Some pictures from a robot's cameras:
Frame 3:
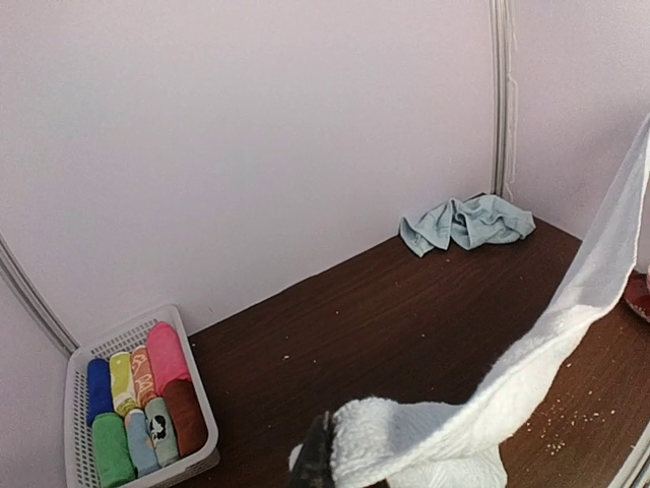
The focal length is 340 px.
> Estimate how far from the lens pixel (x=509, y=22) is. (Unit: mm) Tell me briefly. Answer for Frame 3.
Looking through the camera, pixel (x=509, y=22) is about 670 mm away.
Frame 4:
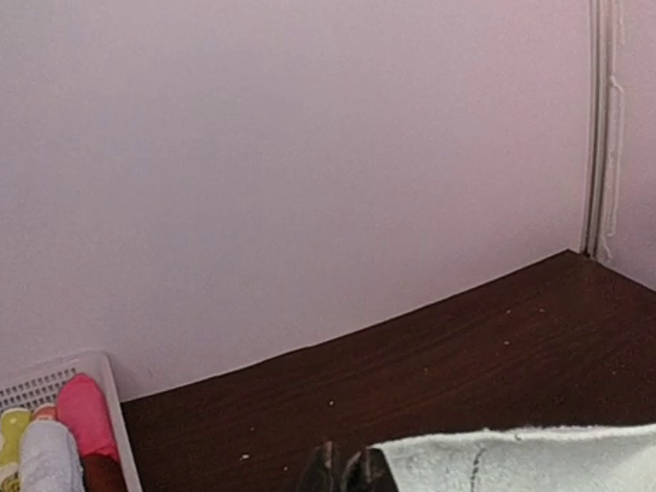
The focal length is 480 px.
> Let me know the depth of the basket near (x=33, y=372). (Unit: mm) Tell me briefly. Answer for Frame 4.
From where the picture was taken, the basket near (x=33, y=372) is about 556 mm away.
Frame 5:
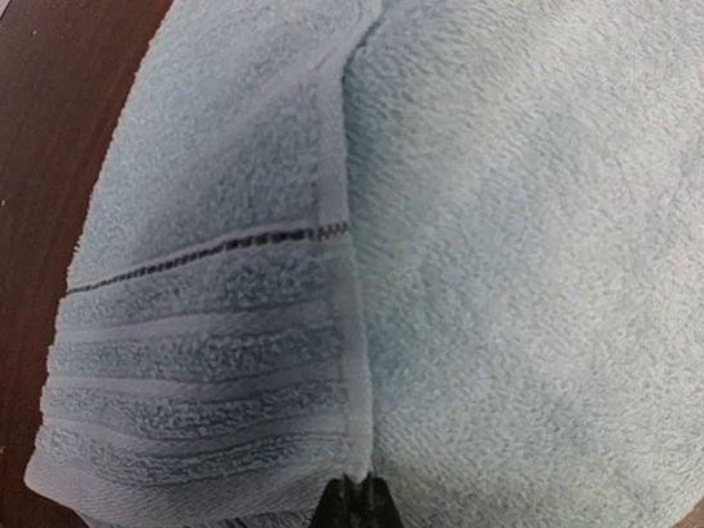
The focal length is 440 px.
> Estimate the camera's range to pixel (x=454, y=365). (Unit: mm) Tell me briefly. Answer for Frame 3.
From where the picture was taken, pixel (x=454, y=365) is about 529 mm away.
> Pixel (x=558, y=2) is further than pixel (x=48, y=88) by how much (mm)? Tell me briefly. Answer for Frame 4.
Depth-wise, pixel (x=558, y=2) exceeds pixel (x=48, y=88) by 223 mm.
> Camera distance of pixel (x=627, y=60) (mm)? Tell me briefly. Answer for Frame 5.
The depth of pixel (x=627, y=60) is 77 mm.
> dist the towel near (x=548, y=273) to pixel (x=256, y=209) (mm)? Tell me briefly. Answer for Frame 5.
The towel near (x=548, y=273) and pixel (x=256, y=209) are 71 mm apart.
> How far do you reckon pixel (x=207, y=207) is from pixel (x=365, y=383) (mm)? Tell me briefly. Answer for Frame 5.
From pixel (x=207, y=207) to pixel (x=365, y=383) it is 64 mm.
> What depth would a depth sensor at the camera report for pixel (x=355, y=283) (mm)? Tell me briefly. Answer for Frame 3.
The depth of pixel (x=355, y=283) is 742 mm.
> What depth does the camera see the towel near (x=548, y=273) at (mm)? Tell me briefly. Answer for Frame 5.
The camera is separated from the towel near (x=548, y=273) by 82 mm.
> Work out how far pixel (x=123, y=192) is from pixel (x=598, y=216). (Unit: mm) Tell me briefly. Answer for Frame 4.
The segment joining pixel (x=123, y=192) and pixel (x=598, y=216) has a length of 891 mm.
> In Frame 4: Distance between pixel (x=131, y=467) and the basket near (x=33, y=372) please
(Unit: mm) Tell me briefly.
The distance of pixel (x=131, y=467) from the basket near (x=33, y=372) is about 262 mm.
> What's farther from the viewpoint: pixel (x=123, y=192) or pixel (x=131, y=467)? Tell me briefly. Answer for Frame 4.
Between pixel (x=131, y=467) and pixel (x=123, y=192), the one that lies farther from the camera is pixel (x=123, y=192).
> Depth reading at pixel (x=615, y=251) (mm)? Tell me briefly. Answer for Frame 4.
The camera is separated from pixel (x=615, y=251) by 876 mm.
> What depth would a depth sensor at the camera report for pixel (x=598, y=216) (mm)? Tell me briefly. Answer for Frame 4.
Looking through the camera, pixel (x=598, y=216) is about 893 mm away.
